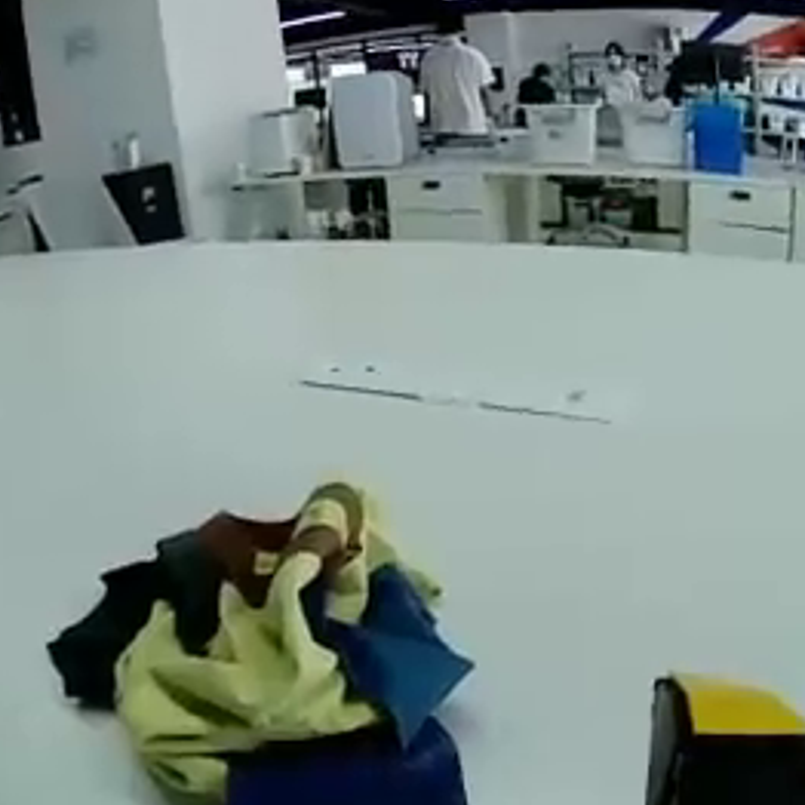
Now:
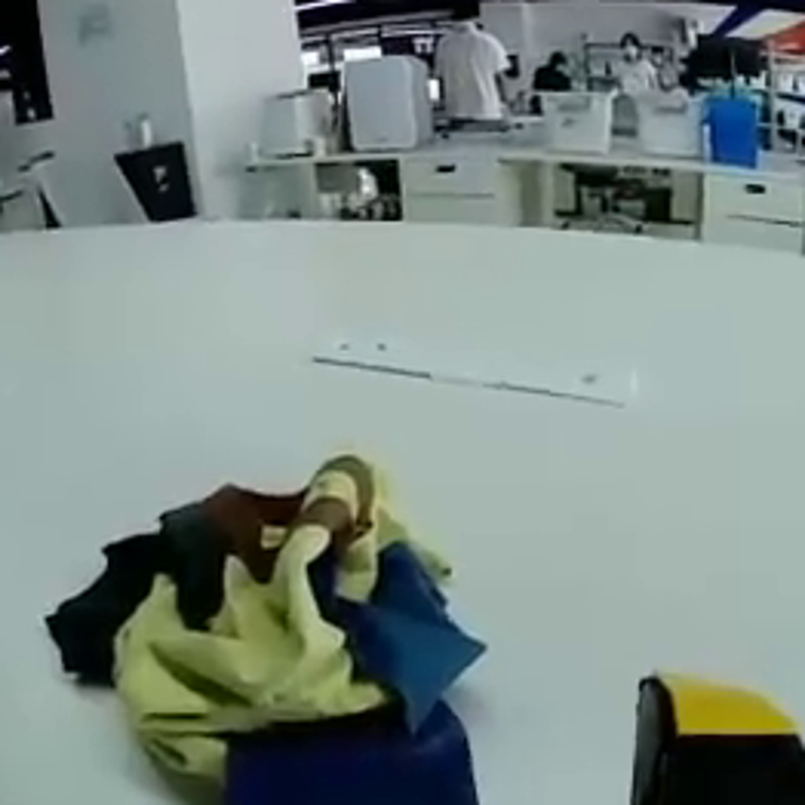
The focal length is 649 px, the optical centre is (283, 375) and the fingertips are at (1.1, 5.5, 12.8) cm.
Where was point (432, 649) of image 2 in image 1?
[422, 668]
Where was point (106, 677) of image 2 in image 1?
[107, 702]
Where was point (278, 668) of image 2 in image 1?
[273, 690]
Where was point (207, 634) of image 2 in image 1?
[205, 659]
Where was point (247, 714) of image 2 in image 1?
[245, 734]
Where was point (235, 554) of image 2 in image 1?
[229, 580]
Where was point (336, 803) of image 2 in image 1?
out of view
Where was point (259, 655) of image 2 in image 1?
[256, 678]
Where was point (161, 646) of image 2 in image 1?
[161, 671]
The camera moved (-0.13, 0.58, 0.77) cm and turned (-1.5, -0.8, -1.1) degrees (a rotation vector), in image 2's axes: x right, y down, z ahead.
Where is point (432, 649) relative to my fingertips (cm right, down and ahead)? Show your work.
In image 1: (422, 668)
Lens distortion: too large to triangulate
Estimated depth ≈ 22.7 cm
Right of the camera ≈ 5.7 cm
Down from the camera ≈ 10.5 cm
From the fingertips = (right, down, depth) − fingertips = (5.7, 10.5, 22.7) − (1.1, 5.5, 12.8) = (4.6, 5.0, 9.9) cm
Is that point where the fingertips would close? no
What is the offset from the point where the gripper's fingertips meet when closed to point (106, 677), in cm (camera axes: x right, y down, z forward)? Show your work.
In image 1: (107, 702)
Lens distortion: too large to triangulate
Estimated depth ≈ 28.3 cm
Right of the camera ≈ -8.6 cm
Down from the camera ≈ 14.7 cm
From the fingertips = (right, down, depth) − fingertips = (-8.6, 14.7, 28.3) − (1.1, 5.5, 12.8) = (-9.7, 9.2, 15.5) cm
Is that point where the fingertips would close? no
